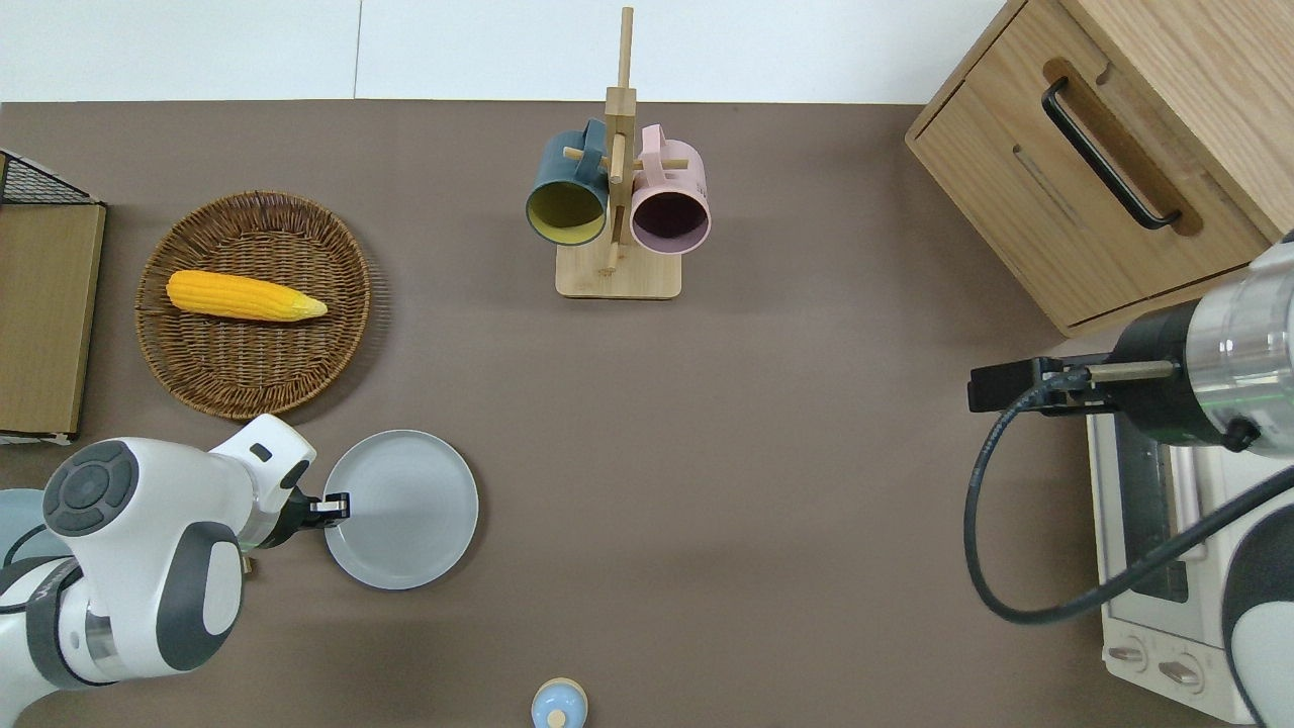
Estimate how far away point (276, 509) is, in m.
0.643
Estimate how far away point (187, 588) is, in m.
0.510
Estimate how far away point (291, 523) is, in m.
0.690
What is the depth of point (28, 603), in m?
0.500
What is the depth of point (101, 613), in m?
0.490
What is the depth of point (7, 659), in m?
0.491
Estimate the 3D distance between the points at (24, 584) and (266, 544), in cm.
18.7
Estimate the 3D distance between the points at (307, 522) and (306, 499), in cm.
4.3
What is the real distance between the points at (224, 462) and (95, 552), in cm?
13.0
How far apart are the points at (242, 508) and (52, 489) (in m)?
0.135
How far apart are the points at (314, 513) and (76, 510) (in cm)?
25.5
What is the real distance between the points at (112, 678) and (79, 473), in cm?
15.1
